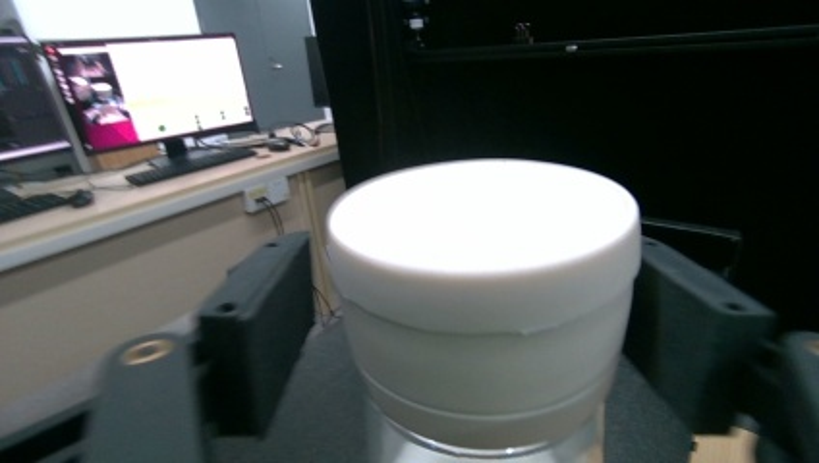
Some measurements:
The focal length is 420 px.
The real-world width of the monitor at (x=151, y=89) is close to 0.35 metres.
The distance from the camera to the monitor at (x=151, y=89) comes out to 1.45 metres.
